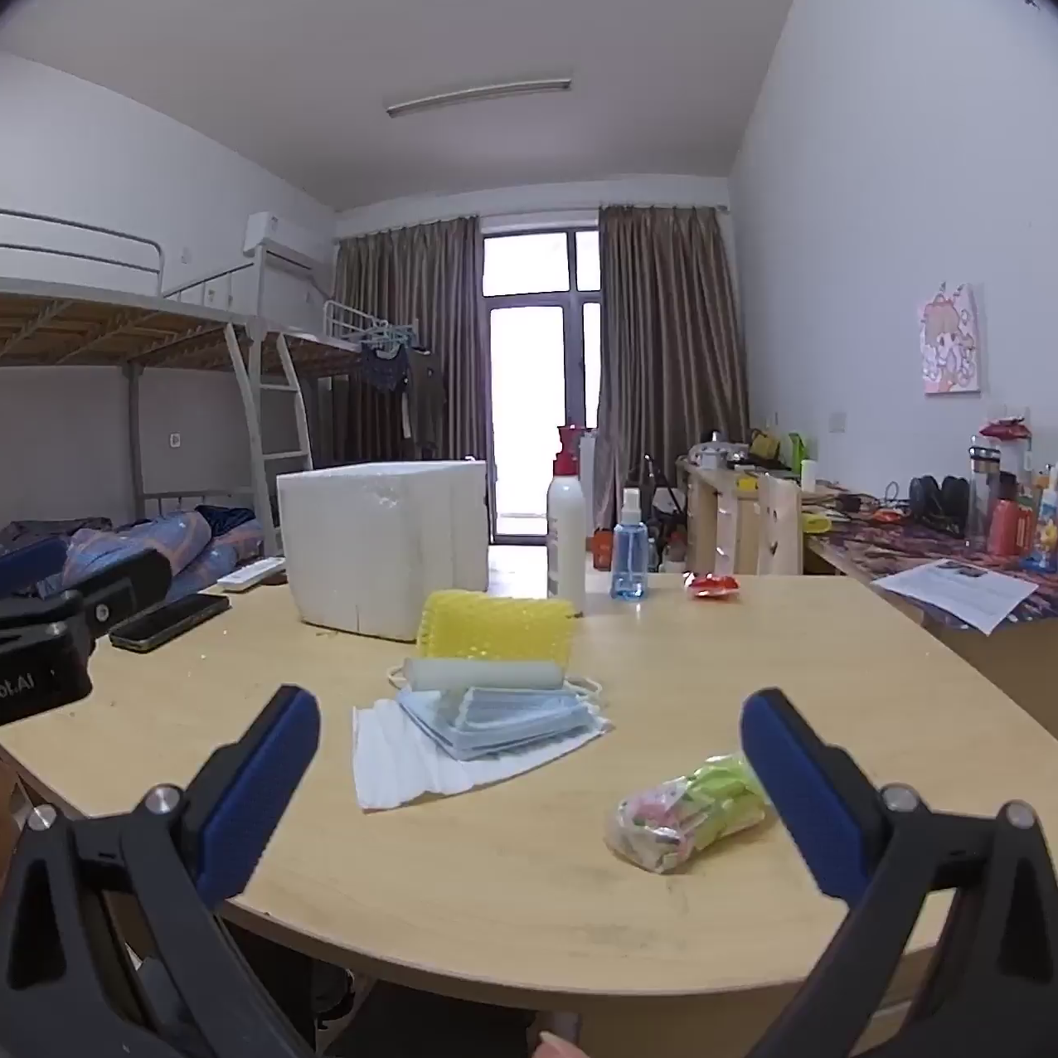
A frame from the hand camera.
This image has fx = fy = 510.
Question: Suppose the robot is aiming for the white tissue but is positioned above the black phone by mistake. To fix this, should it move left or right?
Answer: right

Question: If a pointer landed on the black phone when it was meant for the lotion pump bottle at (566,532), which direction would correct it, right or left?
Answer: right

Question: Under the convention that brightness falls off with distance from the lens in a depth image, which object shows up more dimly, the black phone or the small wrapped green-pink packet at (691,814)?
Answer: the black phone

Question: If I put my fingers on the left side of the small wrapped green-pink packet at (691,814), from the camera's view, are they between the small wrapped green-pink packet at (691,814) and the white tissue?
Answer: yes

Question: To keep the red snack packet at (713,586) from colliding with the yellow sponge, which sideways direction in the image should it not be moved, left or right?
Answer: left

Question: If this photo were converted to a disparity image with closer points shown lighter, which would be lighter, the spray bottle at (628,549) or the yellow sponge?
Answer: the yellow sponge

